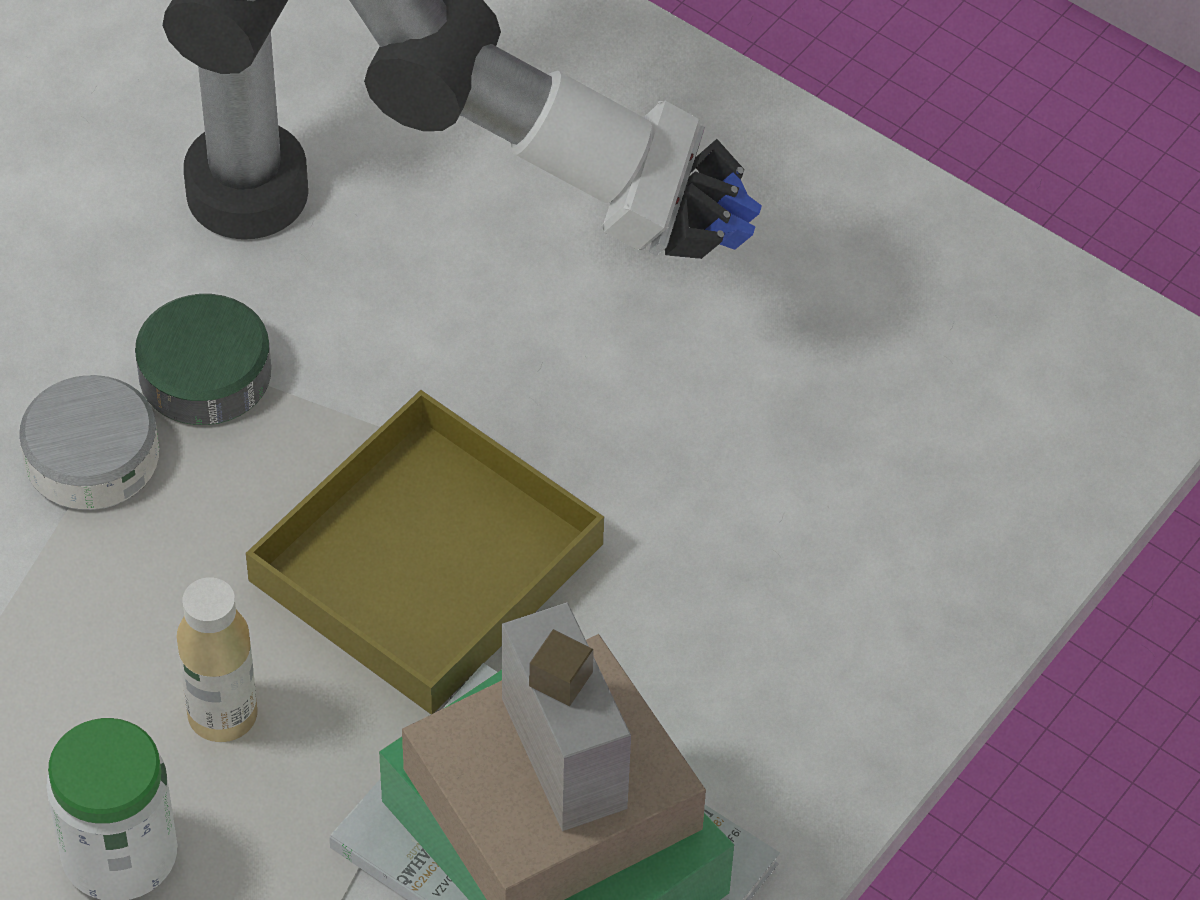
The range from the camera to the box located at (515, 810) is 2.05 m.
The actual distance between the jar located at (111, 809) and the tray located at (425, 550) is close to 0.31 m.
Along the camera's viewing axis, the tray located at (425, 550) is 2.29 m out.
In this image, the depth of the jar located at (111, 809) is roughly 2.07 m.
